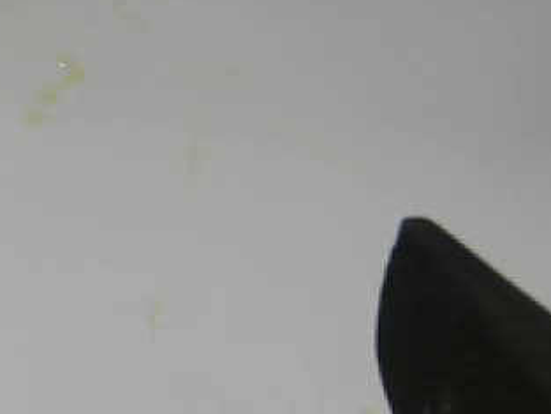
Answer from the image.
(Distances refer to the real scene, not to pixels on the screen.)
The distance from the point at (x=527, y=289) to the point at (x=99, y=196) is 0.180 meters.
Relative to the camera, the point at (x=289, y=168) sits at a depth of 0.387 meters.
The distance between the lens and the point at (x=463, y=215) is 0.390 meters.
